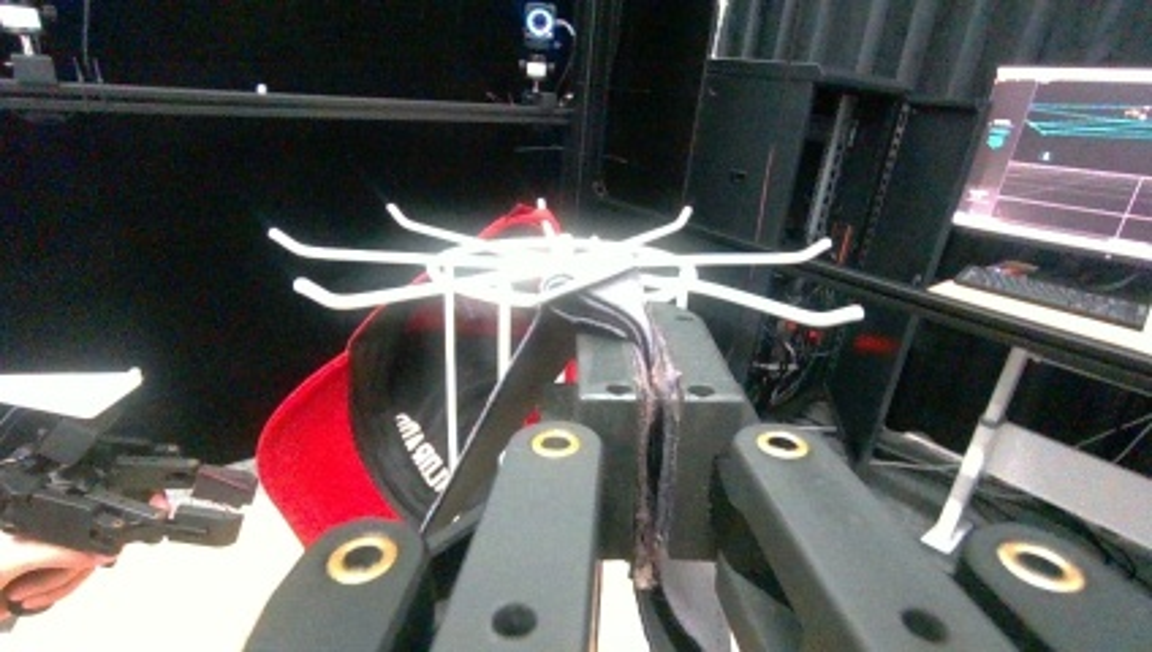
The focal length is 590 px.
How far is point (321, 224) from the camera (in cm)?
133.1
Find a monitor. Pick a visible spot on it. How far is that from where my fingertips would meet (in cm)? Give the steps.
Where the fingertips would meet: at (621, 360), depth ≈ 11.2 cm
Monitor: at (1058, 188), depth ≈ 125.4 cm
Forward = object depth - fingertip depth = 125.4 - 11.2 = 114.2 cm
Right of the fingertips ≈ 102.6 cm
Down from the fingertips ≈ -29.9 cm
Straight-line distance = sqrt(forward^2 + right^2 + down^2) = sqrt(114.2^2 + 102.6^2 + (-29.9)^2) = 156.4 cm
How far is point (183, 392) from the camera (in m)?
1.27
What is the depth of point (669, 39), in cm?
141.0
